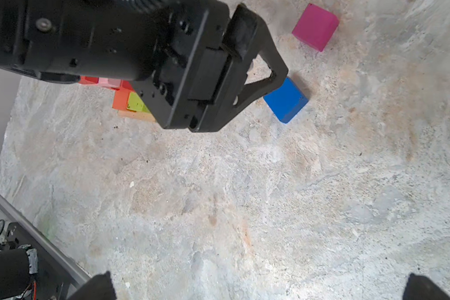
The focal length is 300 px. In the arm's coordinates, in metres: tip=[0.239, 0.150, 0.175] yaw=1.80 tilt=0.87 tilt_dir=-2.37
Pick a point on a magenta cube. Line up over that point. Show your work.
Magenta cube: at (317, 24)
Spot straight below the gripper: (362, 239)
Offset right in the picture ≈ -0.019 m
Offset up in the picture ≈ 0.168 m
Picture right, in the arm's axes = (cos(yaw), sin(yaw)) = (cos(1.80), sin(1.80)) = (-0.227, 0.974)
Picture up, in the arm's axes = (-sin(yaw), cos(yaw)) = (-0.974, -0.227)
Move = offset right · picture right + offset up · picture up = -0.019 · (-0.227, 0.974) + 0.168 · (-0.974, -0.227) = (-0.159, -0.057) m
New position = tip + move = (0.239, 0.150) + (-0.159, -0.057) = (0.080, 0.093) m
Length of the move = √((-0.159)² + (-0.057)²) = 0.169 m
Lined up already (within 0.02 m)? 0.169 ≥ 0.02, so no
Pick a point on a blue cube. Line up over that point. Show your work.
Blue cube: at (285, 101)
Spot straight below the gripper: (362, 239)
Offset right in the picture ≈ -0.054 m
Offset up in the picture ≈ 0.108 m
Picture right, in the arm's axes = (cos(yaw), sin(yaw)) = (cos(1.80), sin(1.80)) = (-0.227, 0.974)
Picture up, in the arm's axes = (-sin(yaw), cos(yaw)) = (-0.974, -0.227)
Move = offset right · picture right + offset up · picture up = -0.054 · (-0.227, 0.974) + 0.108 · (-0.974, -0.227) = (-0.093, -0.077) m
New position = tip + move = (0.239, 0.150) + (-0.093, -0.077) = (0.146, 0.073) m
Length of the move = √((-0.093)² + (-0.077)²) = 0.121 m
Lined up already (within 0.02 m)? 0.121 ≥ 0.02, so no
